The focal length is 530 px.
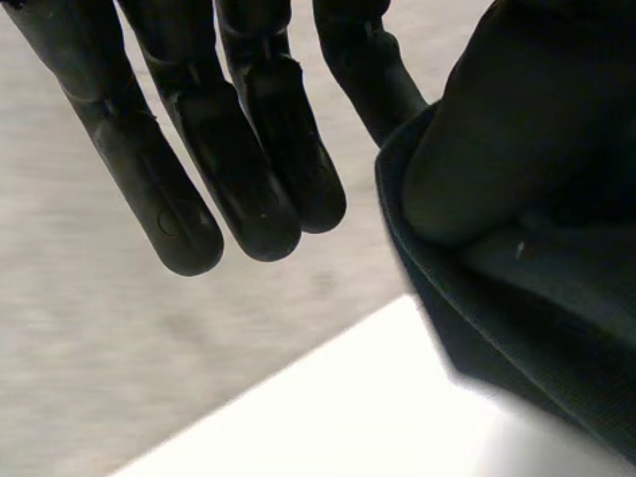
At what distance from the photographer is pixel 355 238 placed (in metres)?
0.720

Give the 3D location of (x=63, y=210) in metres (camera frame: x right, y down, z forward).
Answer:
(-0.266, -0.029, 0.559)

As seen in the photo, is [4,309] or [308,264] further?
[308,264]

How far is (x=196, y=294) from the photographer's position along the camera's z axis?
61.2cm

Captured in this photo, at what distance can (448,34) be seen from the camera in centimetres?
84.3

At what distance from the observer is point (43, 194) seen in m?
0.552

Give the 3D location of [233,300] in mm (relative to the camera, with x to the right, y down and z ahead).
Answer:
(-101, 74, 632)

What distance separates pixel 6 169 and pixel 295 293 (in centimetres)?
34.3

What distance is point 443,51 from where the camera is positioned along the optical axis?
833 millimetres

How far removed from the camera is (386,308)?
660 millimetres

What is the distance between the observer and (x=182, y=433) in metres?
0.537

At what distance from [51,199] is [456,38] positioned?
0.642 meters

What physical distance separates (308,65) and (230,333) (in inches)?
14.51

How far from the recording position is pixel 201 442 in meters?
0.486

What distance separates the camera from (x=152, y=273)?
0.593 meters

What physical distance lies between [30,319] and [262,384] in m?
0.246

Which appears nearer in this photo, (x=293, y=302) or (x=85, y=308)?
(x=85, y=308)

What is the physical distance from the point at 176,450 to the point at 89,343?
153mm

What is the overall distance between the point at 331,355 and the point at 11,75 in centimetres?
43.9

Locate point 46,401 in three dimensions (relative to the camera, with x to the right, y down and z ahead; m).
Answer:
(-0.274, 0.165, 0.529)
